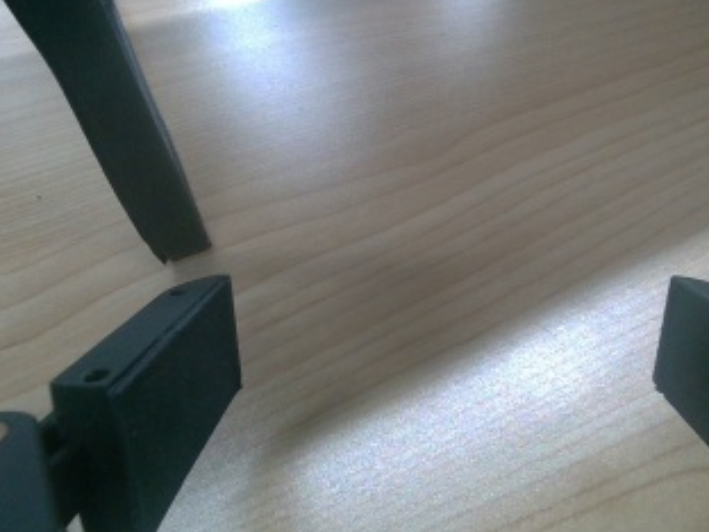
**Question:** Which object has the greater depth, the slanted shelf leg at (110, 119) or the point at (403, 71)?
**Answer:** The point at (403, 71).

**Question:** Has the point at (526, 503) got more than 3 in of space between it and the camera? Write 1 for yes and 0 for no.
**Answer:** 1

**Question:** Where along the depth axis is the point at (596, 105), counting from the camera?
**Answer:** Approximately 18.6 cm.

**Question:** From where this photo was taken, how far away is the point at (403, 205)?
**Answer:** Approximately 16.0 cm.

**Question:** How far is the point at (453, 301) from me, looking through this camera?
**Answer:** Approximately 13.6 cm.

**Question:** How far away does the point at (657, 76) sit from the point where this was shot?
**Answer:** Approximately 19.5 cm.

